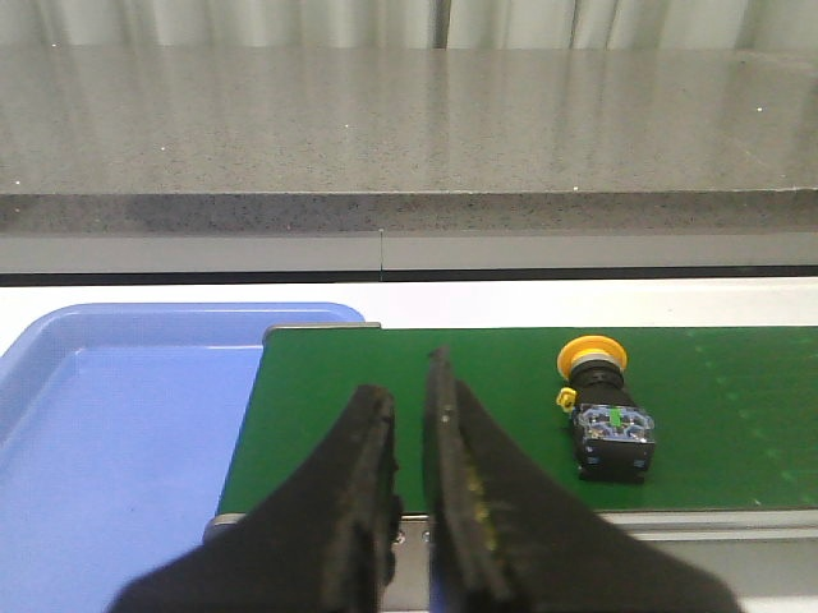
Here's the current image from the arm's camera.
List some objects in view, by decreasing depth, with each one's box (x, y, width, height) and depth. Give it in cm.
1. blue plastic tray: [0, 304, 363, 309]; 43.8 cm
2. green metal tray: [219, 327, 599, 188]; 35.5 cm
3. black yellow cylindrical device: [556, 335, 100, 146]; 30.4 cm

